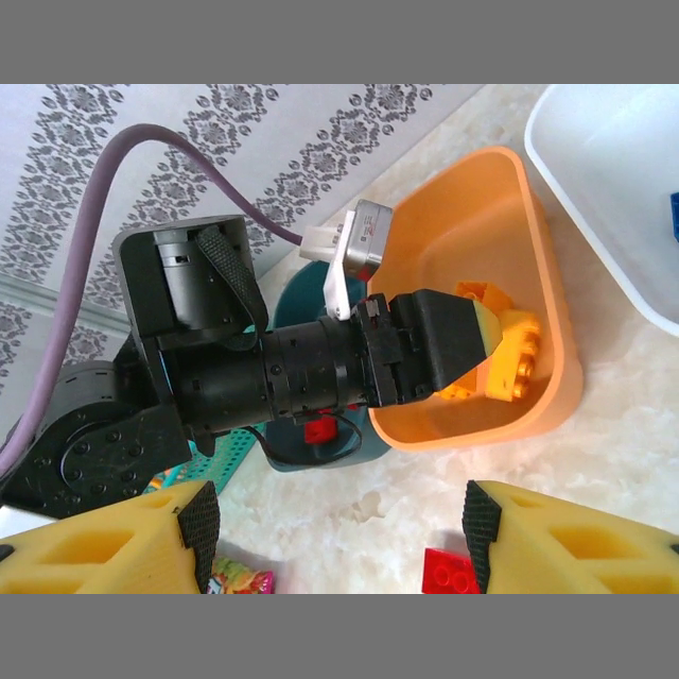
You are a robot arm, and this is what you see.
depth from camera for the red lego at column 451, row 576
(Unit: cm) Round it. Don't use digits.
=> thirty centimetres
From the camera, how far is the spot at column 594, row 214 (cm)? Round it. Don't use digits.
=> thirty-one centimetres
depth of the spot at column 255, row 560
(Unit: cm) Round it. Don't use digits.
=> fifty-two centimetres
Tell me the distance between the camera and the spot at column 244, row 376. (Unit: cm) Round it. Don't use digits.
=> twenty-three centimetres
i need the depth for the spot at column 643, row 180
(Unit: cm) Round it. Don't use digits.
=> thirty centimetres
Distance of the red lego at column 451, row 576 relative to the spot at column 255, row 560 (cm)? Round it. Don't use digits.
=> thirty centimetres
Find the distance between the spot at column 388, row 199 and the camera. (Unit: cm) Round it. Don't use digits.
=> fifty-four centimetres
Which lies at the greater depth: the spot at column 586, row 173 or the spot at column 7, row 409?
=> the spot at column 7, row 409
